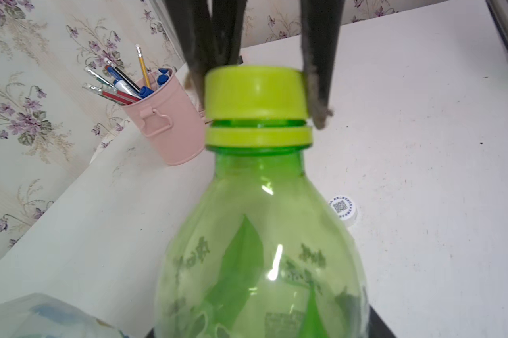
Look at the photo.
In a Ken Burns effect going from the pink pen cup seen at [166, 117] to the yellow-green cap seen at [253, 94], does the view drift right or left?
right
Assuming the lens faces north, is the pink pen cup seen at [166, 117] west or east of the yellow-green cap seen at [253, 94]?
west
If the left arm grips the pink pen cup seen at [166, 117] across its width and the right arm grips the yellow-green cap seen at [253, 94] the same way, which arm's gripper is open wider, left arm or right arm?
left arm
